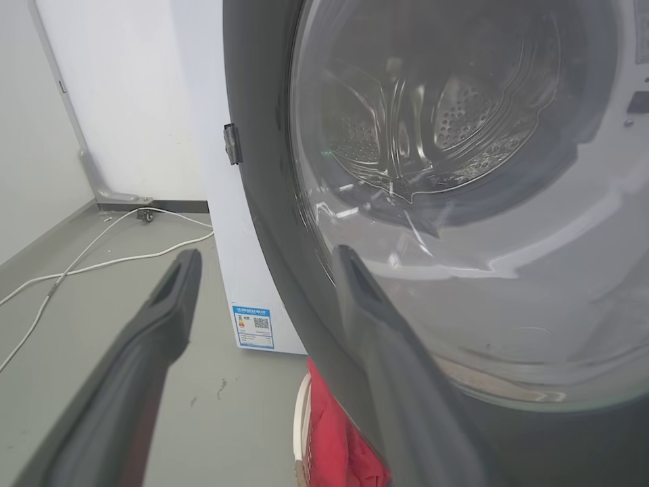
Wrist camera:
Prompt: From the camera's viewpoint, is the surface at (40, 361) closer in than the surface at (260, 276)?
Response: no

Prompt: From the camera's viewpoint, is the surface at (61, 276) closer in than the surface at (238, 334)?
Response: no

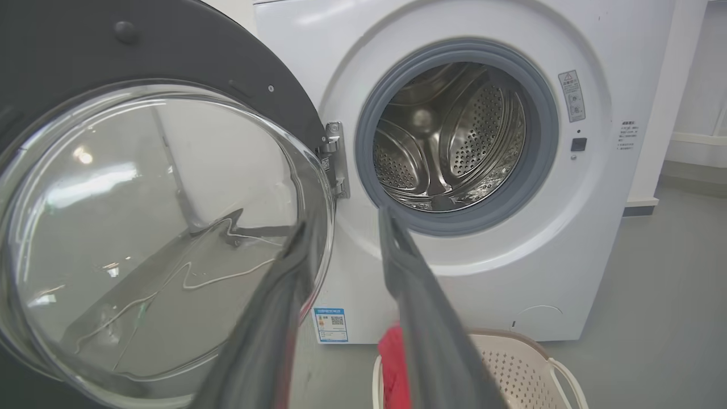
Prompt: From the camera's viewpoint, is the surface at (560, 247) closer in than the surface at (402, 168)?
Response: yes

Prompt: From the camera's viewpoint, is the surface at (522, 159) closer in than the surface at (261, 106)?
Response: no

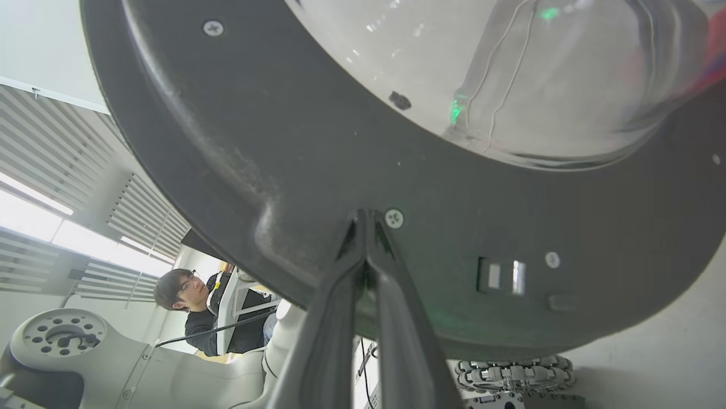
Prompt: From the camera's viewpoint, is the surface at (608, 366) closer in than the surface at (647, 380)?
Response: no

